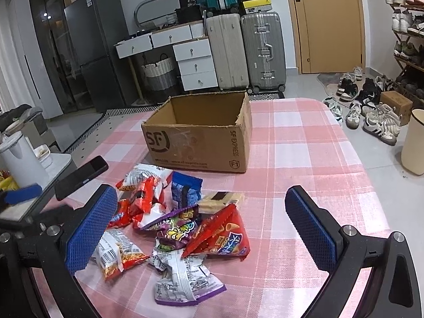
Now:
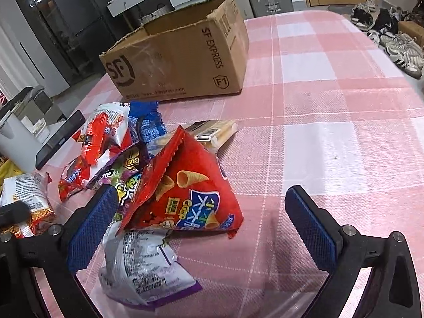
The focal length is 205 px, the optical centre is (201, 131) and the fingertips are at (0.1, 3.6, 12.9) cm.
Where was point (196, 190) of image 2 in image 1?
[233, 232]
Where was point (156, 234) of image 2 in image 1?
[198, 258]
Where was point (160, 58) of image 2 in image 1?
[195, 142]
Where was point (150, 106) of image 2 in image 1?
[193, 180]
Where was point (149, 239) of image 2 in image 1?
[193, 261]
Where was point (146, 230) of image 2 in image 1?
[196, 255]
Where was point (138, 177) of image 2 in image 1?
[190, 224]
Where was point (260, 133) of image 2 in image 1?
[258, 202]
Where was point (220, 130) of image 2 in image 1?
[238, 200]
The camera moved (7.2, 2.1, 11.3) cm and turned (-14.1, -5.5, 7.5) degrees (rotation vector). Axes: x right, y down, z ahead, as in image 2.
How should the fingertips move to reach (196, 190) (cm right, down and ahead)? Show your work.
Match in image 1: (233, 232)
Lens distortion: too large to triangulate
Estimated depth: about 11.5 cm
Right of the camera = (x - centre x) * depth / focal length = (196 - 201) * 11.5 / 205 = -0.3 cm
Down from the camera = (y - centre y) * depth / focal length = (190 - 131) * 11.5 / 205 = 3.3 cm
Offset = (right, down, depth) - fingertips = (-0.3, 3.3, 11.5) - (0.1, 3.6, 12.9) = (-0.4, -0.3, -1.4) cm
Between the fingers? yes
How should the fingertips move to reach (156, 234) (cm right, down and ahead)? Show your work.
Match in image 1: (198, 258)
Lens distortion: too large to triangulate
Estimated depth: about 14.1 cm
Right of the camera: about -3.5 cm
Down from the camera: about 8.0 cm
Offset = (right, down, depth) - fingertips = (-3.5, 8.0, 14.1) - (0.1, 3.6, 12.9) = (-3.6, 4.4, 1.2) cm
Between the fingers? no
